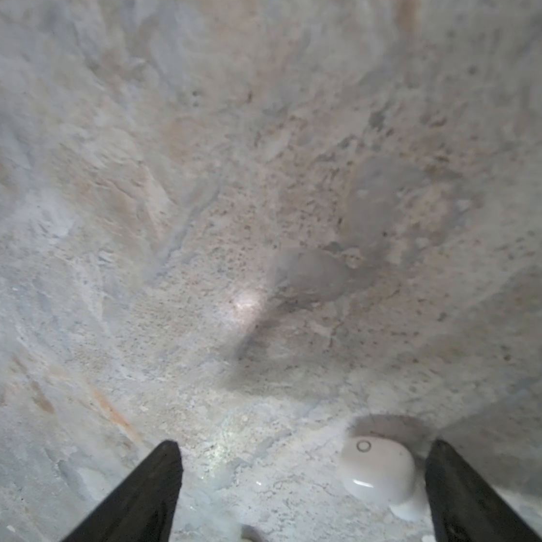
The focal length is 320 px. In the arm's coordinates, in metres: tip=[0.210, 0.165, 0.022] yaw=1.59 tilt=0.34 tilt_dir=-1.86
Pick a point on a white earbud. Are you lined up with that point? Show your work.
White earbud: pixel (379, 469)
Where the gripper would land: (305, 426)
Gap right in the picture ~ 0.024 m
Gap up in the picture ~ 0.000 m
Picture right, in the arm's axes = (cos(yaw), sin(yaw)) = (cos(1.59), sin(1.59)) = (-0.019, 1.000)
Picture up, in the arm's axes = (-sin(yaw), cos(yaw)) = (-1.000, -0.019)
Move = gap right * picture right + gap up * picture up = 0.024 * (-0.019, 1.000) + 0.000 * (-1.000, -0.019) = (0.000, 0.024) m
Goal = tip + move = (0.210, 0.165) + (0.000, 0.024) = (0.210, 0.189) m
Distance to move = sqrt(0.000**2 + 0.024**2) = 0.024 m
Lined up (within 0.02 m)? 0.024 >= 0.02, so no
